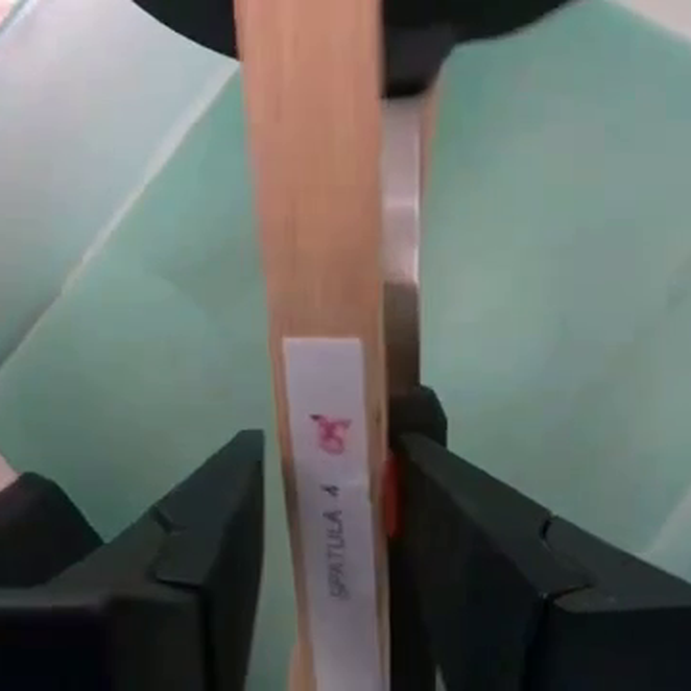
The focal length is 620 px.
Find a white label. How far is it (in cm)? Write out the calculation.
Location: (325, 361)
Edges: (300, 516), (371, 511)
Size in pixels = sqrt((371 - 300)^2 + (516 - 511)^2) = 71 px
True size ≈ 1.1 cm
Depth = focal length * true size / size in pixels = 620 * 1.1 / 71 = 9.6 cm
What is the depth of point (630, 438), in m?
0.16
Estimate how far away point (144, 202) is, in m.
0.19
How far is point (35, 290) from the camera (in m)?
0.19
